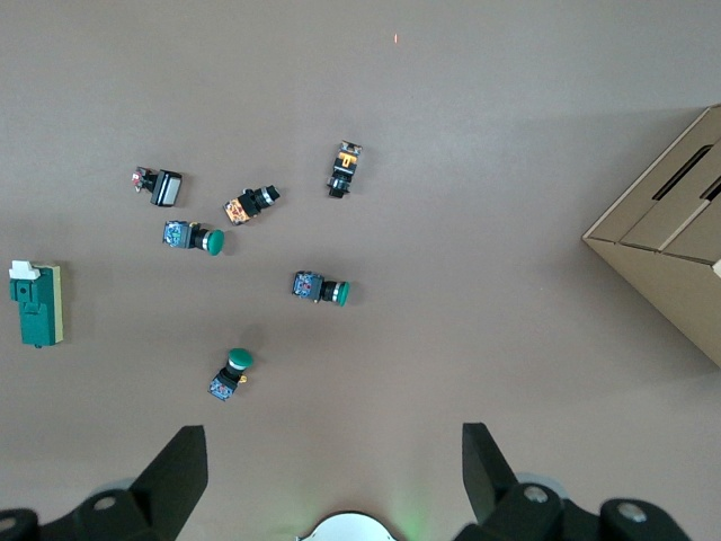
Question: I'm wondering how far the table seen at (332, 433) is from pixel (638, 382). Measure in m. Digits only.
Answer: 0.487

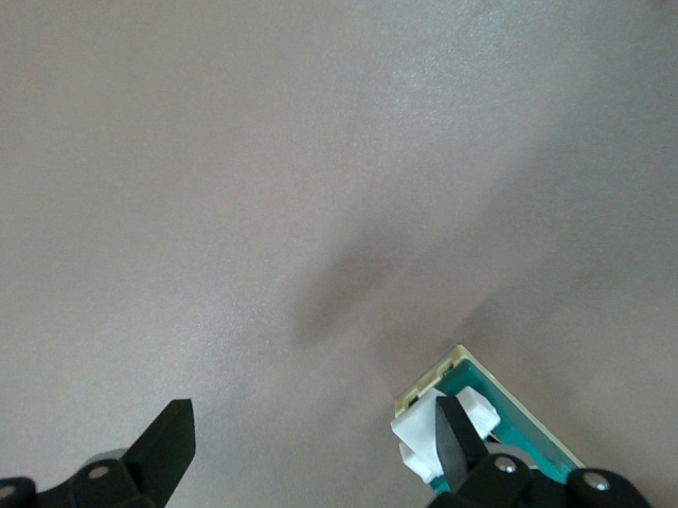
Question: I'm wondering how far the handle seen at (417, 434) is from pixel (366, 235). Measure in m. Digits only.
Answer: 0.088

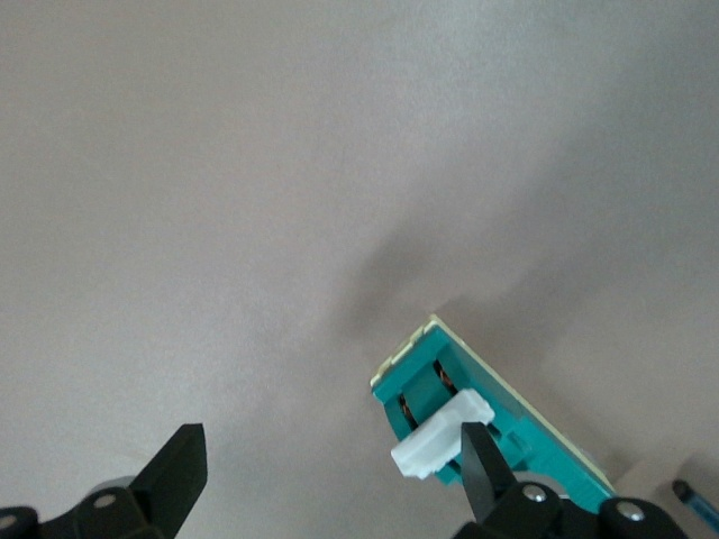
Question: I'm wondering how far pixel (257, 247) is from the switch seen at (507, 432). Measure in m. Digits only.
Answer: 0.141

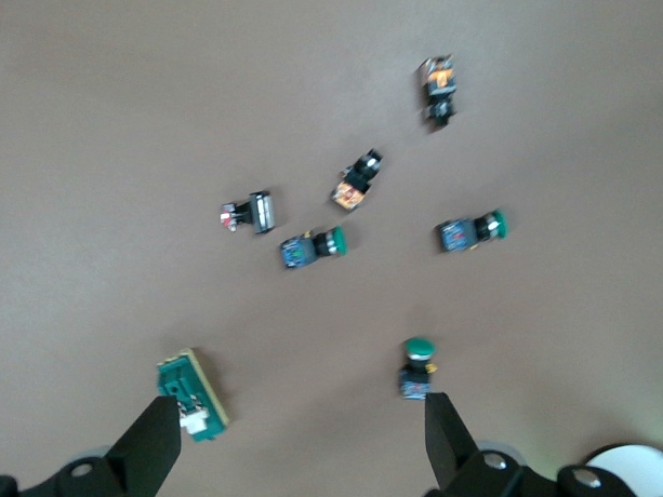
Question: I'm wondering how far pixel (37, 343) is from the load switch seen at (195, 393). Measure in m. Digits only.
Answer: 0.236

